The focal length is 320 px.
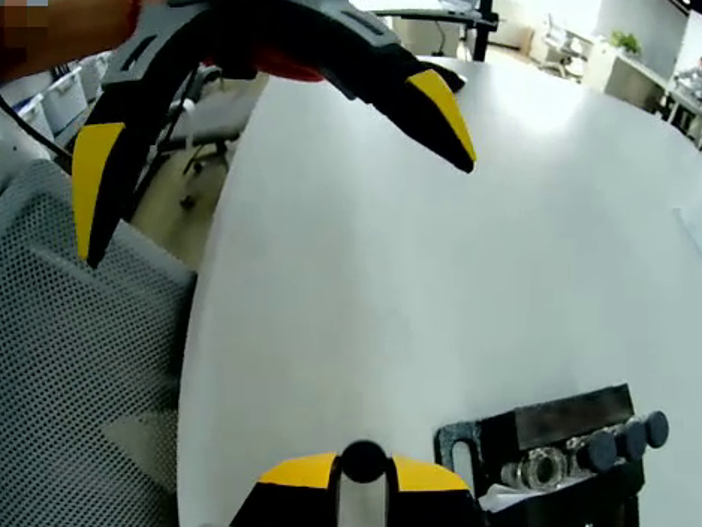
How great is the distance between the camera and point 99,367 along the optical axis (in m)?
0.138

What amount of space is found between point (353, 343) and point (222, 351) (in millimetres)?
86

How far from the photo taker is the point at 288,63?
156 millimetres

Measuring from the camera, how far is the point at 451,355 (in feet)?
0.585

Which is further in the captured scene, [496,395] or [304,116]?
[304,116]

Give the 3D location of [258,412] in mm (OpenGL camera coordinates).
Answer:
(-54, -85, -164)

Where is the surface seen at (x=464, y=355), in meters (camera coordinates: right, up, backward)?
(0.069, -0.054, -0.178)

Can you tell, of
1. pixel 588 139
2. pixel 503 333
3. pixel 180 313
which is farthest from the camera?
pixel 588 139

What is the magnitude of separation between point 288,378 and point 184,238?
1315 mm

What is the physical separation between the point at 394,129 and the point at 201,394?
12.56 inches

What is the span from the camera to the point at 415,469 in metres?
0.085

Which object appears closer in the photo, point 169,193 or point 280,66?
point 280,66

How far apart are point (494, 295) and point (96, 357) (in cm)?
26.1

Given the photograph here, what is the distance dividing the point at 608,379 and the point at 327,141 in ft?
1.103

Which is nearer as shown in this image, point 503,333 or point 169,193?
point 503,333

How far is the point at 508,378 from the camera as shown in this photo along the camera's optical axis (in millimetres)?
166

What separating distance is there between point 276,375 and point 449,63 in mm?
616

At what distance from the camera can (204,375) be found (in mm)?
178

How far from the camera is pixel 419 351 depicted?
0.182 meters

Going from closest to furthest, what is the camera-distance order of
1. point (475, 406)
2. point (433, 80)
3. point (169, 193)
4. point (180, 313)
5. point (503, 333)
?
point (433, 80) < point (475, 406) < point (503, 333) < point (180, 313) < point (169, 193)

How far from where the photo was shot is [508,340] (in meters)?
0.181

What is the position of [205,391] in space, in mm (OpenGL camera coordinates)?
(-91, -77, -171)

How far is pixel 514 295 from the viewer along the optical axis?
201 millimetres
